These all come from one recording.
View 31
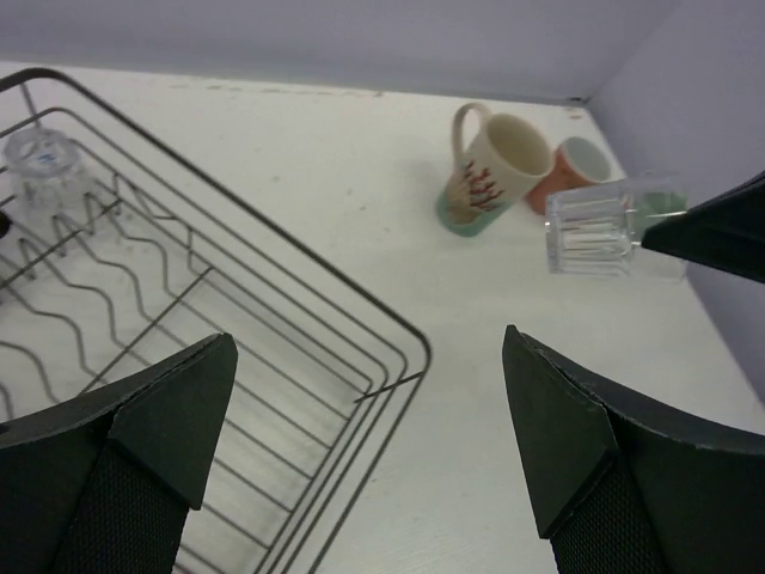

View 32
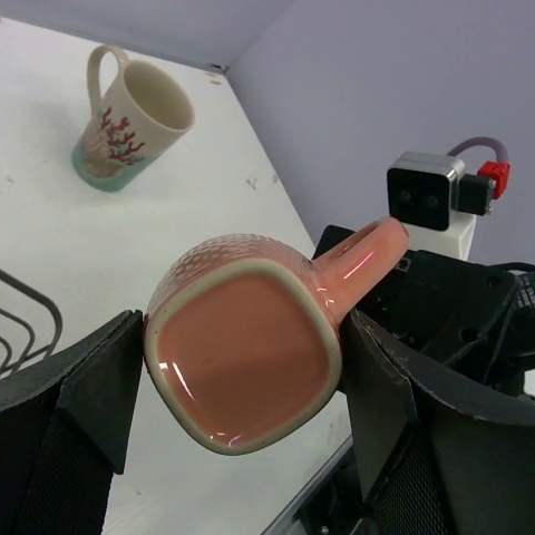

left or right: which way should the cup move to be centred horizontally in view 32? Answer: right
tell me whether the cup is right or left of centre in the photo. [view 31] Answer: right
